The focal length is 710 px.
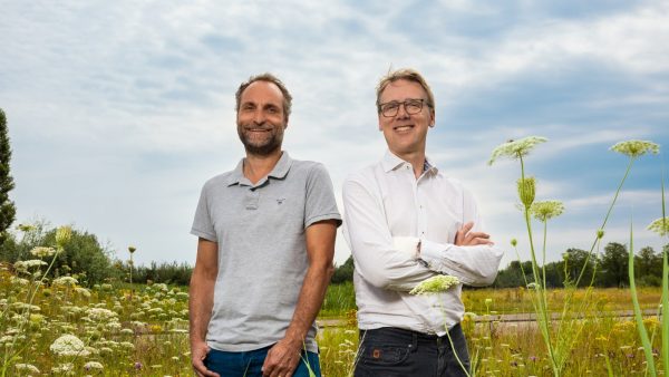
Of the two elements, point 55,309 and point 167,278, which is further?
point 167,278

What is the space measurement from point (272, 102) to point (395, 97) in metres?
0.69

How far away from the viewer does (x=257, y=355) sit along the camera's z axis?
3.20 metres

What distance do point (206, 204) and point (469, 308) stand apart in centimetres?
646

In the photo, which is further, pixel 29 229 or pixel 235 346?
pixel 29 229

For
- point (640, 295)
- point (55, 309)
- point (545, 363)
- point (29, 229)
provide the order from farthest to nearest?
1. point (640, 295)
2. point (55, 309)
3. point (545, 363)
4. point (29, 229)

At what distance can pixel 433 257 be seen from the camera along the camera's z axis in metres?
2.88

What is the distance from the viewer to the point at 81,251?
17438 millimetres

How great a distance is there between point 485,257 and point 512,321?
309 inches

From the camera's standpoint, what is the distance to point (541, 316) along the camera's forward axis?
1965mm

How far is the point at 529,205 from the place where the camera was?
212 cm

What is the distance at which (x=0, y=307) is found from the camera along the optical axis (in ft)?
21.7

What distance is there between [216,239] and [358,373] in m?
1.22

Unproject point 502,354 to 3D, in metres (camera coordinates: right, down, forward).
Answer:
(1.59, 1.57, 6.73)

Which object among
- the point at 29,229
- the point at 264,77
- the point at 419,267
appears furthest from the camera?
the point at 29,229

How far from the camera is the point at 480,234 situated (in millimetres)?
3111

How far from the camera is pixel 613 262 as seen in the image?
52.0 ft

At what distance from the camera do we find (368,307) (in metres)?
2.91

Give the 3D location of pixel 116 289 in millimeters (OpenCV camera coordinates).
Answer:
(-3879, 1796, 12633)

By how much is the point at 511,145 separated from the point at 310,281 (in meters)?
1.33

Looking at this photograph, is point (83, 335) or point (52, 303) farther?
point (52, 303)

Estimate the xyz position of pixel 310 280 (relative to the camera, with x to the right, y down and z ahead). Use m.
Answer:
(-0.11, 0.41, 3.13)

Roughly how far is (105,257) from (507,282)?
10.7 meters
